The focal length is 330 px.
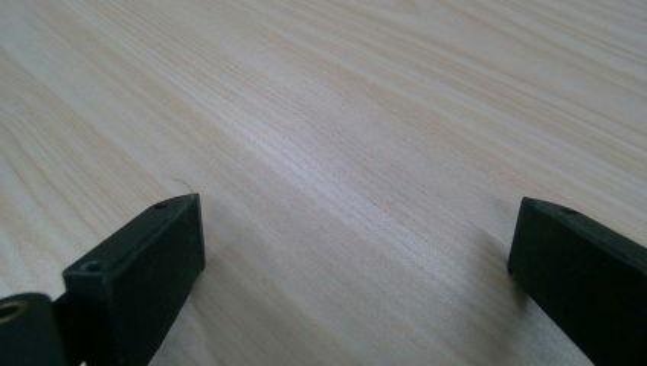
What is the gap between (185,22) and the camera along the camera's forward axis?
0.486ft

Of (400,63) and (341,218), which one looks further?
(400,63)

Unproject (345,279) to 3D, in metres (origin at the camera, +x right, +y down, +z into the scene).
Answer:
(0.007, 0.028, 0.097)

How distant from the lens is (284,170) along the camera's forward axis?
0.11 m

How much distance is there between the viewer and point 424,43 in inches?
5.56

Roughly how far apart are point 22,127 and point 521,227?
0.558 feet

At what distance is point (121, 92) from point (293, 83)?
6.8 centimetres

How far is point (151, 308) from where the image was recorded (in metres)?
0.06

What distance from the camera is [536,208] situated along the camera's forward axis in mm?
78

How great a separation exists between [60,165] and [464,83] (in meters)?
0.15

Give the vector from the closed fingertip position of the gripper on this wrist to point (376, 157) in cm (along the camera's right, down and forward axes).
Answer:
(1.0, -1.7, 0.3)

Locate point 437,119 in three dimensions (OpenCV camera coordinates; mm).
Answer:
(43, -24, 123)

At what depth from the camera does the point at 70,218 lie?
10.6 cm

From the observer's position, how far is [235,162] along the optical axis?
11.5 centimetres

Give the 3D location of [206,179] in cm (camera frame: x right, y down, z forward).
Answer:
(-3.9, -0.2, 11.2)

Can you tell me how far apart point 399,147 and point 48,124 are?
13.0 centimetres

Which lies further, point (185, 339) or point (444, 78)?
point (444, 78)

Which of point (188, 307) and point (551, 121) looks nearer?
point (188, 307)

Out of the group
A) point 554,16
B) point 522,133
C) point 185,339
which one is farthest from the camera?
point 554,16

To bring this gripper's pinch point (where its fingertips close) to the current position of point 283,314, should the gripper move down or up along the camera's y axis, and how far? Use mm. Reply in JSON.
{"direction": "down", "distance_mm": 29}

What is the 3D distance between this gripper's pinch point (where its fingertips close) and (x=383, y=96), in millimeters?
47

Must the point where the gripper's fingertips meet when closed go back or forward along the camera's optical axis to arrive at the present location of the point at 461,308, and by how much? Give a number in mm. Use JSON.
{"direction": "back", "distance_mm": 19}

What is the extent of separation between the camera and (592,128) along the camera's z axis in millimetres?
121

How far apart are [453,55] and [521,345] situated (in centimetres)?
10.9

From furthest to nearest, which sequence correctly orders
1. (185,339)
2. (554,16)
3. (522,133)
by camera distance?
(554,16)
(522,133)
(185,339)

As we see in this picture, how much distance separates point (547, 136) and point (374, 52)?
7.3 cm

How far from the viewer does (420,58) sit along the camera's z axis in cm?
13.7
